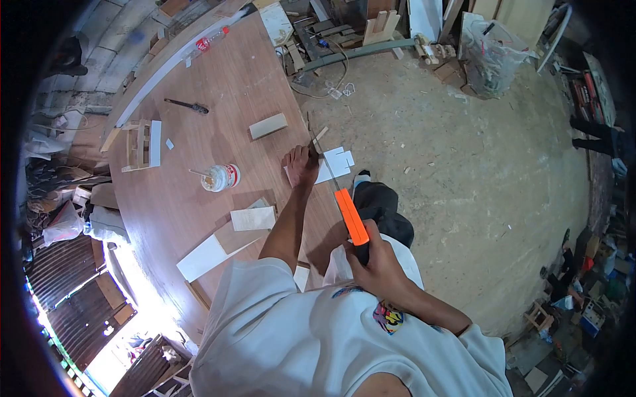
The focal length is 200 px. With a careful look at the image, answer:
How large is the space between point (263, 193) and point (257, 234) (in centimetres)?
13.6

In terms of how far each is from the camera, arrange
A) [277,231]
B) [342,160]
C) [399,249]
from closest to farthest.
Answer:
[277,231]
[399,249]
[342,160]

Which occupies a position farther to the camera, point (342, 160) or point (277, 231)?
point (342, 160)

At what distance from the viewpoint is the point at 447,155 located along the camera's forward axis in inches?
50.58

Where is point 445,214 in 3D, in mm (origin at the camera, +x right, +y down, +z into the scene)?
(892, 73, 1379)

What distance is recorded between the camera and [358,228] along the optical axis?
0.28 metres

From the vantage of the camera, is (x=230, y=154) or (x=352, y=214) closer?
(x=352, y=214)

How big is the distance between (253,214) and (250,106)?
1.162 feet

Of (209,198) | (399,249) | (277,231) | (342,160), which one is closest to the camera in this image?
(277,231)

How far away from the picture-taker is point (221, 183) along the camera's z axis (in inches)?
20.76

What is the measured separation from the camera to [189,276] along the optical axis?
28.85 inches

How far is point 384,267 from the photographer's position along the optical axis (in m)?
0.27

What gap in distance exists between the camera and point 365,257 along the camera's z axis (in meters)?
0.29

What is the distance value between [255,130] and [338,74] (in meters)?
0.96

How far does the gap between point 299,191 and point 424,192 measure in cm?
111.8

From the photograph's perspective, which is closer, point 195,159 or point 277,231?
point 277,231

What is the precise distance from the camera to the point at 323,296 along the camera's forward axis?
293 mm

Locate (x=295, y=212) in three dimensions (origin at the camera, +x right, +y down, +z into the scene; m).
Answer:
(-0.076, 0.016, 0.464)

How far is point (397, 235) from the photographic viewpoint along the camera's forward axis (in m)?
0.51

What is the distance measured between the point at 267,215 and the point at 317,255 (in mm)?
213

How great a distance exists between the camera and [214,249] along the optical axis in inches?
26.49

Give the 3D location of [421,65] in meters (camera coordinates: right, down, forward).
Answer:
(0.682, -1.038, 1.125)

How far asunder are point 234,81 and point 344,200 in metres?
0.60
